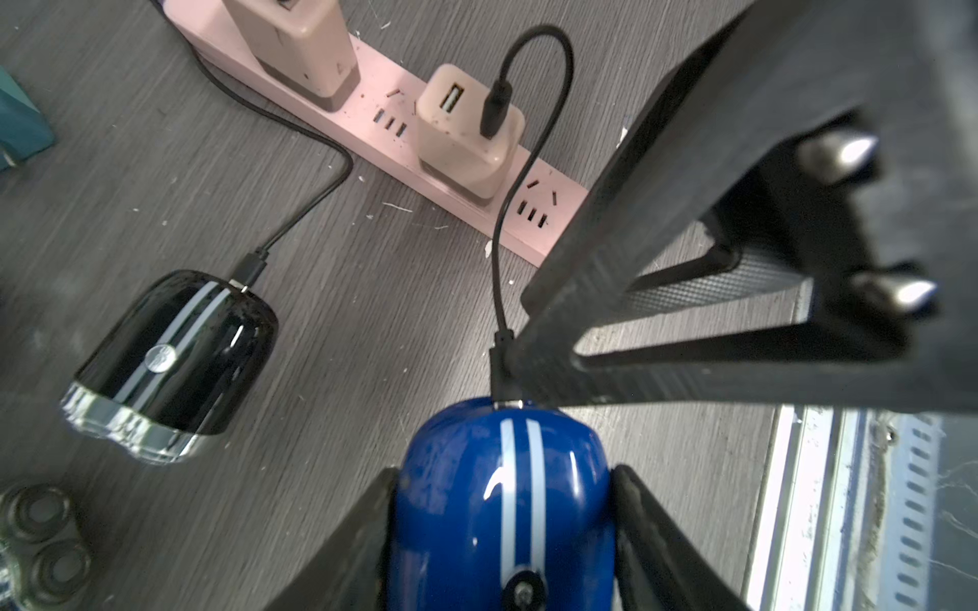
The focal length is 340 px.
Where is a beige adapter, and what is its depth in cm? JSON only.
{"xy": [466, 160], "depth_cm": 14.7}
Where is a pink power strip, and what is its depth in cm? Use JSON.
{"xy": [548, 200], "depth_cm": 18.5}
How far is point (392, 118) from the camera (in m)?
0.175
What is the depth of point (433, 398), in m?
0.183
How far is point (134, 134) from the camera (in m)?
0.176
